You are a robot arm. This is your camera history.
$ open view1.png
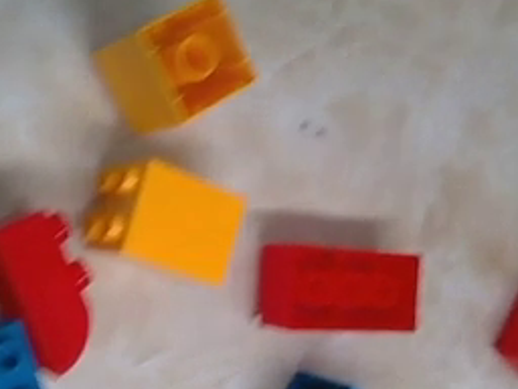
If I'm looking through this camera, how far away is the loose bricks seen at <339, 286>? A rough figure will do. roughly 12 inches
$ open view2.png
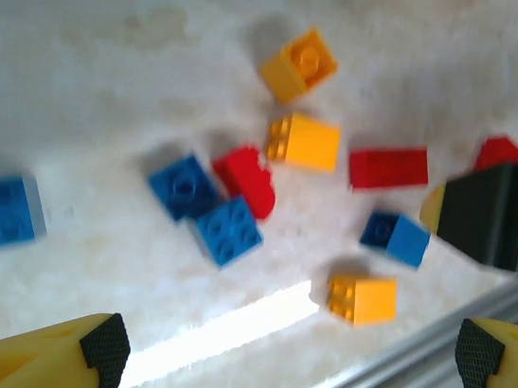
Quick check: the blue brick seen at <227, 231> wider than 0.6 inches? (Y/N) Y
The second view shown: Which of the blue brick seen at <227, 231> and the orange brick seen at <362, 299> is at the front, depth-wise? the blue brick
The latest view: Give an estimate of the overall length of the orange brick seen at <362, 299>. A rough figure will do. roughly 2 inches
